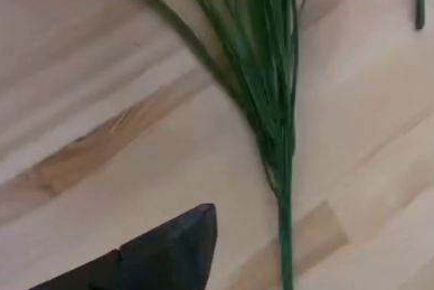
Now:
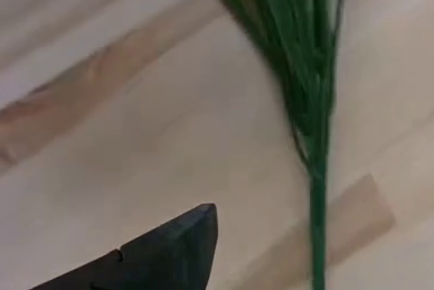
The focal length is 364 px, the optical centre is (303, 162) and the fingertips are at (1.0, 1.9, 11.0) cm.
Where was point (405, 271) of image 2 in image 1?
[359, 280]
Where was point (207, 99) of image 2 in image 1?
[201, 145]
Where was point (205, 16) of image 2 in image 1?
[199, 86]
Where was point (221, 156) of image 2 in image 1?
[211, 188]
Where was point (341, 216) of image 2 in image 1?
[305, 234]
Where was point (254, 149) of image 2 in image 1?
[236, 183]
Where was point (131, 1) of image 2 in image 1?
[148, 76]
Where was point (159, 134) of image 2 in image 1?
[165, 172]
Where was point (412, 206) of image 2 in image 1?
[361, 225]
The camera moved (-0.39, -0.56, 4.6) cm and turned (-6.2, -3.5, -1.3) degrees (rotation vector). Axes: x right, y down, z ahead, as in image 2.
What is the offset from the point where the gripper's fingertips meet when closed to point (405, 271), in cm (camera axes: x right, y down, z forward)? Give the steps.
Match in image 1: (359, 280)
Lens distortion: small
With the camera's turn undone = (359, 280) rotated by (6.2, 3.5, 1.3) degrees = (378, 240)
Shift in y = 240 - 271 = -31 px
Pixels from centre = 240 - 162 = 78 px
Depth = (focal length * move down - pixels from centre * move ahead) / shift = (364 * (-0.56) - 78 * 4.6) / (-31) = (-203.84 - 358.8) / (-31) = -562.64 / (-31) = 18.1 cm
Right of the camera = (x - centre x) * depth / focal length = (405 - 303) * 18.1 / 364 = 5.1 cm
Down from the camera = (y - centre y) * depth / focal length = (271 - 162) * 18.1 / 364 = 5.4 cm
From the fingertips = (right, down, depth) - fingertips = (5.1, 5.4, 18.1) - (1.0, 1.9, 11.0) = (4.1, 3.5, 7.1) cm
Between the fingers? no
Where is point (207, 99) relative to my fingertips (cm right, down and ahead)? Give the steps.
Match in image 1: (201, 145)
Lens distortion: small
With the camera's turn undone = (201, 145) rotated by (6.2, 3.5, 1.3) degrees = (224, 104)
Shift in x = 224 - 207 = 17 px
Pixels from centre = 224 - 303 = -79 px
Depth = (focal length * move right - pixels from centre * move ahead) / shift = (364 * (-0.39) - (-79) * 4.6) / 17 = (-141.96 - (-363.4)) / 17 = 221.44 / 17 = 13.0 cm
Right of the camera = (x - centre x) * depth / focal length = (207 - 303) * 13.0 / 364 = -3.4 cm
Down from the camera = (y - centre y) * depth / focal length = (99 - 162) * 13.0 / 364 = -2.2 cm
From the fingertips = (right, down, depth) - fingertips = (-3.4, -2.2, 13.0) - (1.0, 1.9, 11.0) = (-4.4, -4.1, 2.0) cm
Between the fingers? no
